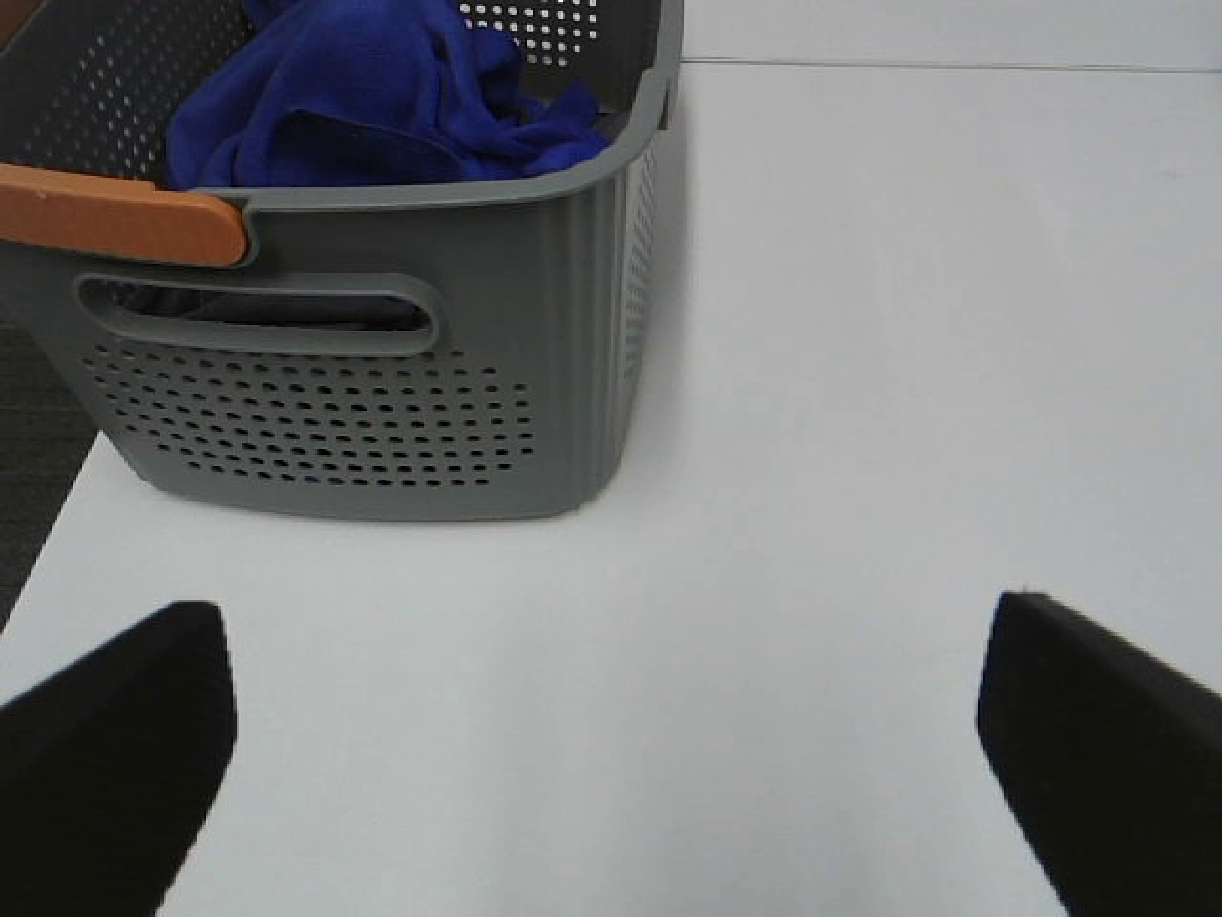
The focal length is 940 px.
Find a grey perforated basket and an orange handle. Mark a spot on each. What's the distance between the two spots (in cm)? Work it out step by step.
Grey perforated basket: at (384, 409), depth ≈ 35.9 cm
Orange handle: at (115, 214), depth ≈ 27.6 cm
Offset across the image ≈ 8.1 cm
Depth offset = 35.9 - 27.6 = 8.3 cm
Distance = √(offset across the image² + depth offset²) = √(8.1² + 8.3²) = 11.6 cm
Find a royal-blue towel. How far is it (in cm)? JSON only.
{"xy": [373, 92], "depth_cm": 48.6}
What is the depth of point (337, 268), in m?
0.297
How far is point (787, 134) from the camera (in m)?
0.627
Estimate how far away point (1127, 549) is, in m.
0.419
